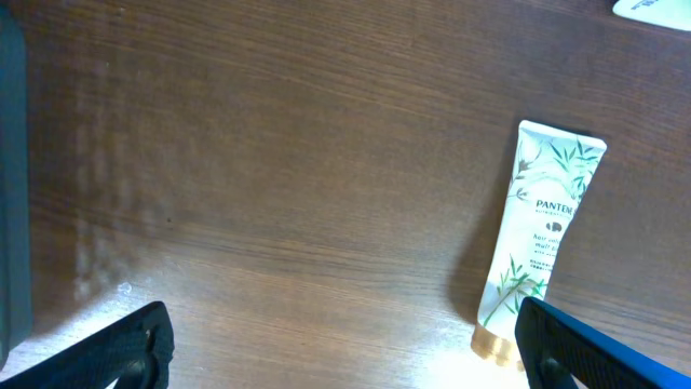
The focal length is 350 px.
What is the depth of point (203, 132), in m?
0.312
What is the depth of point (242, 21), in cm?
29.3
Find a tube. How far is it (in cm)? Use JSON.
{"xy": [557, 155], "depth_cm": 29.7}
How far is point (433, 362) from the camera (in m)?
0.361
